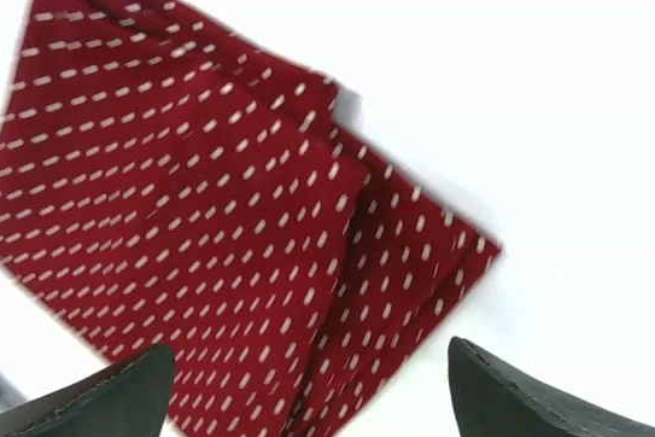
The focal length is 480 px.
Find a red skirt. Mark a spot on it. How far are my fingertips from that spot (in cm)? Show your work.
Where the fingertips would meet: at (308, 352), depth ~ 14.9 cm
Red skirt: at (180, 197), depth ~ 22.7 cm
Ahead = object depth - fingertip depth = 22.7 - 14.9 = 7.8 cm
Right of the fingertips ~ -6.4 cm
Down from the fingertips ~ -6.4 cm
Straight-line distance = sqrt(ahead**2 + right**2 + down**2) = sqrt(7.8**2 + (-6.4)**2 + (-6.4)**2) = 11.9 cm
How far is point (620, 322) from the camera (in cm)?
19.6
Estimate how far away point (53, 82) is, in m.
0.234
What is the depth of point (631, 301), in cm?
19.3
